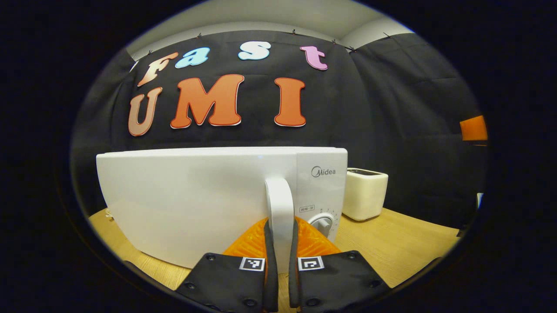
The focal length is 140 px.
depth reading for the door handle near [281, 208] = 0.11 m
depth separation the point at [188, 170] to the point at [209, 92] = 0.44 m
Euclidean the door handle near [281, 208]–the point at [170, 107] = 0.79 m
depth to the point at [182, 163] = 0.11 m
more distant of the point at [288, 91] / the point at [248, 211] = The point at [288, 91]
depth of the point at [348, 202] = 0.37 m
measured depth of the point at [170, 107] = 0.52 m
